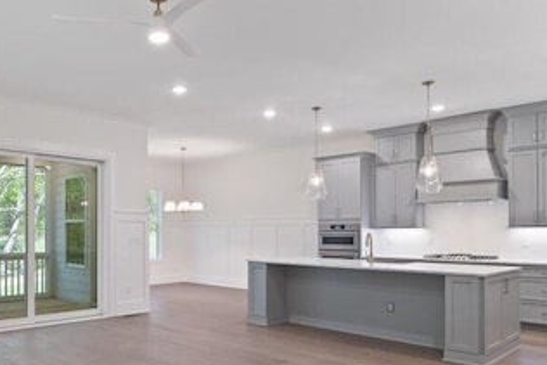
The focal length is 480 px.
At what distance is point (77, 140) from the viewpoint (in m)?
6.33

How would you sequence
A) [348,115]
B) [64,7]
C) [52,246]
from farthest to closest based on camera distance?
[348,115] → [52,246] → [64,7]

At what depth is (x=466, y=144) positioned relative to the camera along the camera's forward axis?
7543mm

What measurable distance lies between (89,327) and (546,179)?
20.1 feet

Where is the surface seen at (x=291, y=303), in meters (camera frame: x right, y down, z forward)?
(0.20, 1.65, 6.46)

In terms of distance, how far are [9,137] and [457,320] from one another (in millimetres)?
5374

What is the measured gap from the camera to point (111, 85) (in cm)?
541

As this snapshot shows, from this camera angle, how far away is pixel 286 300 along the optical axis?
646 cm

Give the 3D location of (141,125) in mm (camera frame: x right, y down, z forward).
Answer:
(-2079, -870, 7275)

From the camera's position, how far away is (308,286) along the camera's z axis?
6345mm

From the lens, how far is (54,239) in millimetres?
6242

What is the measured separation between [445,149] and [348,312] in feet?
9.99

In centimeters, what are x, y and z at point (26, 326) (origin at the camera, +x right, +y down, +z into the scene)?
(-315, 183, 544)

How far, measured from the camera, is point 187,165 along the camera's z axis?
458 inches

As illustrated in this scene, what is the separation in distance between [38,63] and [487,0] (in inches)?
152

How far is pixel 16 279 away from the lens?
18.6ft

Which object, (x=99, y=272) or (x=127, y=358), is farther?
(x=99, y=272)

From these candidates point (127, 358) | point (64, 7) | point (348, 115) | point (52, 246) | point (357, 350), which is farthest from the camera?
point (348, 115)

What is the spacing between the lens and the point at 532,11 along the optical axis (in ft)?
14.2

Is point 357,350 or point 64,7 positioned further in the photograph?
point 357,350

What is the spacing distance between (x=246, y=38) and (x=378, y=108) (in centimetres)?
322

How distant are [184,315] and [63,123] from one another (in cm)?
322

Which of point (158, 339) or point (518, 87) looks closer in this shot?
point (158, 339)
